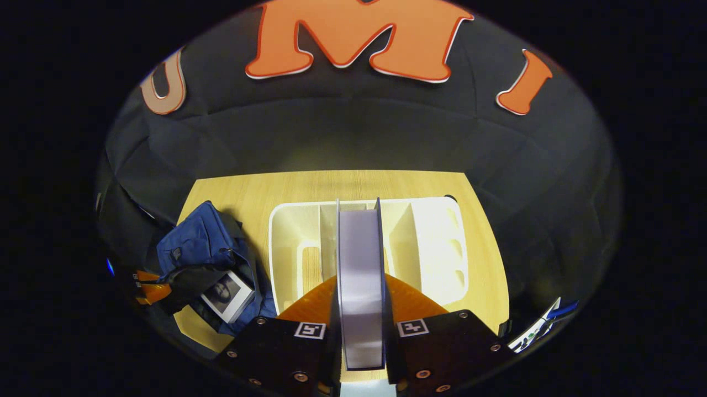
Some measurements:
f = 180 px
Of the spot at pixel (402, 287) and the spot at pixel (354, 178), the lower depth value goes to the spot at pixel (402, 287).
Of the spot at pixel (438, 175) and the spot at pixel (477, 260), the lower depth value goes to the spot at pixel (477, 260).
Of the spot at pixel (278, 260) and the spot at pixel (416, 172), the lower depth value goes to the spot at pixel (278, 260).
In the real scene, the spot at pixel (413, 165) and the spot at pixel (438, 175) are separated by 14 centimeters, point to point.
